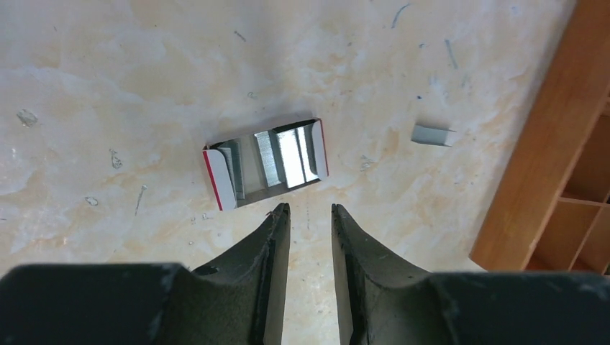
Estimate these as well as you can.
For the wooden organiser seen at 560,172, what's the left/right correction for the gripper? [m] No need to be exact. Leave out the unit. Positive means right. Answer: 0.21
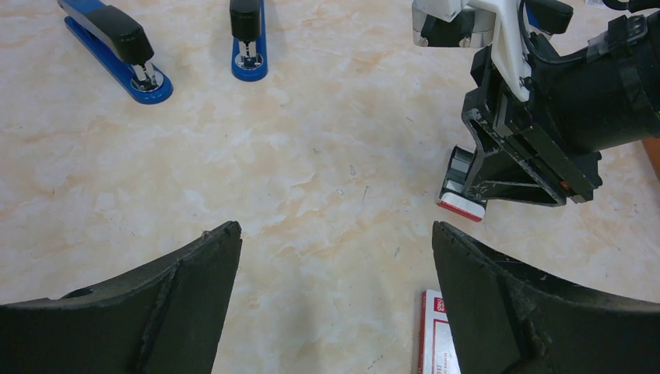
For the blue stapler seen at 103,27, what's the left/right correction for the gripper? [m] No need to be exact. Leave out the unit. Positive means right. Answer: -0.19
